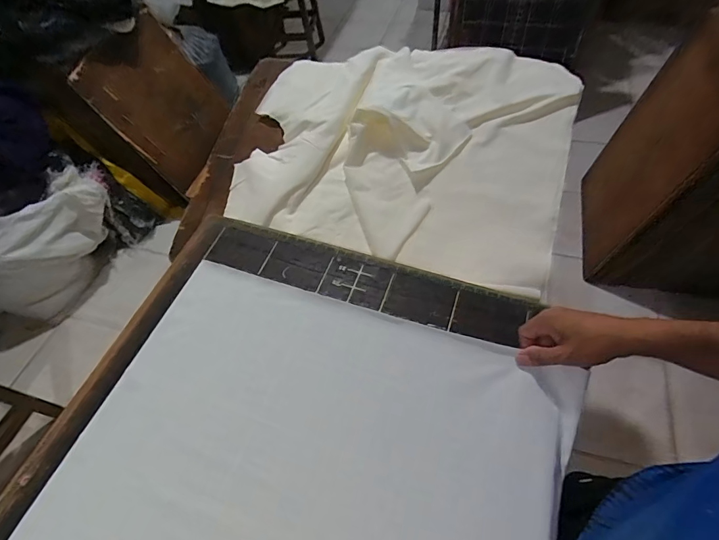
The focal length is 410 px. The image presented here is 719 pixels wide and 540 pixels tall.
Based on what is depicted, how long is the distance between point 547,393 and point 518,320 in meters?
0.106

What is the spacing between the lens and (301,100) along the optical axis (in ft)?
3.400

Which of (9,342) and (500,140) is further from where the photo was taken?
(9,342)

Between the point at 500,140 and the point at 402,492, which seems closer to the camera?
the point at 402,492

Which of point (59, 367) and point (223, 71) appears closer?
point (59, 367)

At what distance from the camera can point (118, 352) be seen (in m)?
0.584

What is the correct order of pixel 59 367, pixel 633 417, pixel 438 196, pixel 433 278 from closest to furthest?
pixel 433 278 → pixel 438 196 → pixel 633 417 → pixel 59 367

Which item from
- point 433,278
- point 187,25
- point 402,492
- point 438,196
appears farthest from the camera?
point 187,25

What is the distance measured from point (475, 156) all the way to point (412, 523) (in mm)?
701

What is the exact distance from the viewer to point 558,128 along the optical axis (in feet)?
2.871

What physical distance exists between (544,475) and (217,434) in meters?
0.394

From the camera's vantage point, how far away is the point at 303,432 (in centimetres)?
51.4

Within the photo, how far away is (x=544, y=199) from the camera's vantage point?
82.7 cm

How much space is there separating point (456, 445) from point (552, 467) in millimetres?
108

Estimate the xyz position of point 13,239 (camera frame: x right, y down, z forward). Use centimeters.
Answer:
(-133.6, -11.8, 158.4)

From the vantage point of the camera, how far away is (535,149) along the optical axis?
86.9cm

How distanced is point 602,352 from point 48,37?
2.028 m

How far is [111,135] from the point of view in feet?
5.825

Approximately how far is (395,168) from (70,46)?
1511mm

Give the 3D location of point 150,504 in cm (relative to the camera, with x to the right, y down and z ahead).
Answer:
(-24.1, 27.1, 47.4)

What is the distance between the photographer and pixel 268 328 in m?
0.585

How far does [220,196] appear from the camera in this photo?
101.6 cm

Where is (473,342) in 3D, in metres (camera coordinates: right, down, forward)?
(0.153, 0.097, 0.548)
